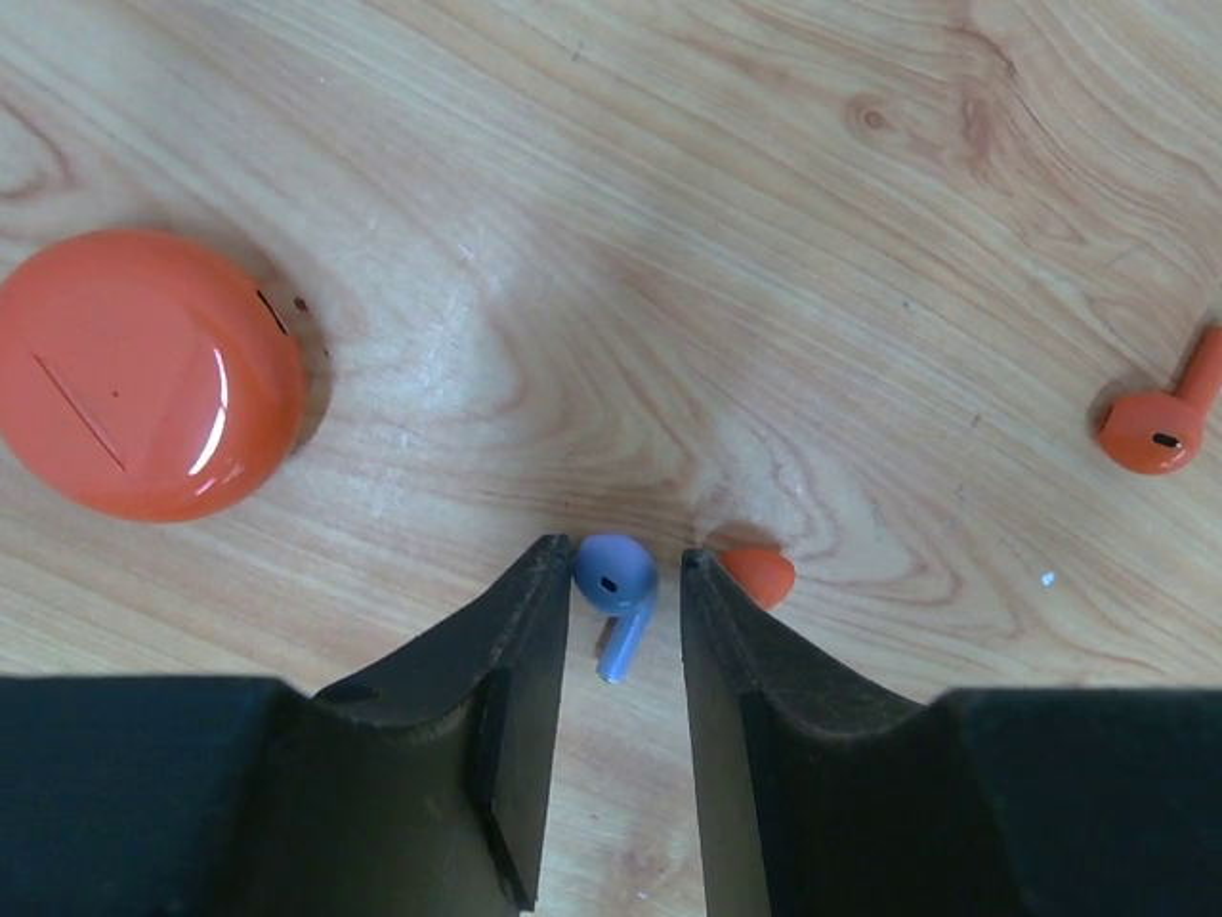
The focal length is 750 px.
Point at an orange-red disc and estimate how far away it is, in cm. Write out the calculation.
Position in the image: (155, 381)
Edges: (152, 232), (152, 520)
Span in the image = 520 - 232 = 288 px
True span ~ 4.8 cm
Depth = focal length * true span / span in the image = 750 * 4.8 / 288 = 12.5 cm
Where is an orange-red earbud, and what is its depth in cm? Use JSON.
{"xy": [1152, 430], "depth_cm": 13.9}
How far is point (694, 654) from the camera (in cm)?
10.6
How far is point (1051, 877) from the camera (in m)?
0.03
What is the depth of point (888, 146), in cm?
13.1
